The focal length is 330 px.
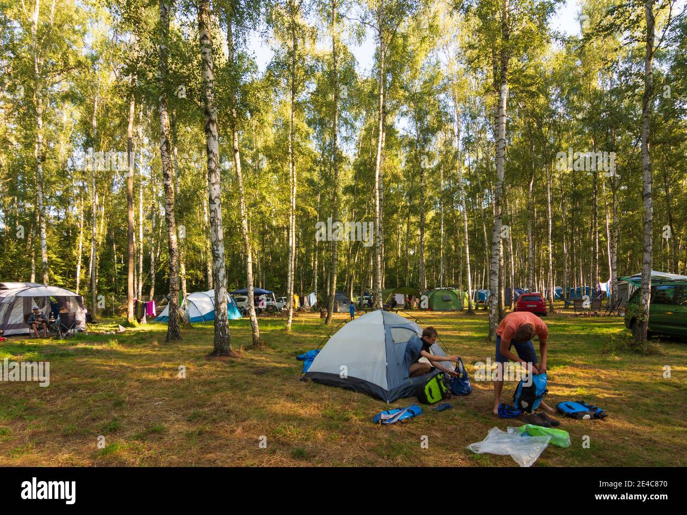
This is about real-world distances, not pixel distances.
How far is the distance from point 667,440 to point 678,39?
38.0ft

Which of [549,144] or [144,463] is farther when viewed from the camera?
[549,144]

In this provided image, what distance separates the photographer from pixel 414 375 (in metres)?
6.51

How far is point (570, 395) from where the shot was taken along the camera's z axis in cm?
623

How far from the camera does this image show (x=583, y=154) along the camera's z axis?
2280 cm

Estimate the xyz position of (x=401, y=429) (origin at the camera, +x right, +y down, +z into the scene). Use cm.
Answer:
(86, 254, 494)

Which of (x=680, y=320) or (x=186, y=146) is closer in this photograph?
(x=680, y=320)

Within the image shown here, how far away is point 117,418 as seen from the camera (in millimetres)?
5396

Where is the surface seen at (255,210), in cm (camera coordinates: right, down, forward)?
(-368, -196, 1394)

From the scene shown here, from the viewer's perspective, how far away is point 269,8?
13.1 metres

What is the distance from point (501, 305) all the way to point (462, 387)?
521 inches

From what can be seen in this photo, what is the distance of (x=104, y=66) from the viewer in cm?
2021

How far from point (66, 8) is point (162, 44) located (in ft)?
50.8

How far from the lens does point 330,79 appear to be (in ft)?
57.6

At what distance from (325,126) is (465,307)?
19.6 metres

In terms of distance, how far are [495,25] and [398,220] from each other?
1075 inches

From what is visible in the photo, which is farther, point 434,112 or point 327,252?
point 327,252

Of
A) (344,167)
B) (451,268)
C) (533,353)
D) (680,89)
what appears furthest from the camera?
(451,268)

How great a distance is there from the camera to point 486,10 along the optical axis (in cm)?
1146

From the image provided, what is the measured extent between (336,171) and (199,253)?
16.9m

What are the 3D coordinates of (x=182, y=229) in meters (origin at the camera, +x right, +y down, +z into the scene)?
(-9.02, -1.58, 18.76)

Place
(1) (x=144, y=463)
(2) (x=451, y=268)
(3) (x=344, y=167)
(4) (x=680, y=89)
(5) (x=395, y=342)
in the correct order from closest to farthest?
(1) (x=144, y=463)
(5) (x=395, y=342)
(4) (x=680, y=89)
(3) (x=344, y=167)
(2) (x=451, y=268)

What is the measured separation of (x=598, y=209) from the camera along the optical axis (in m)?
32.3
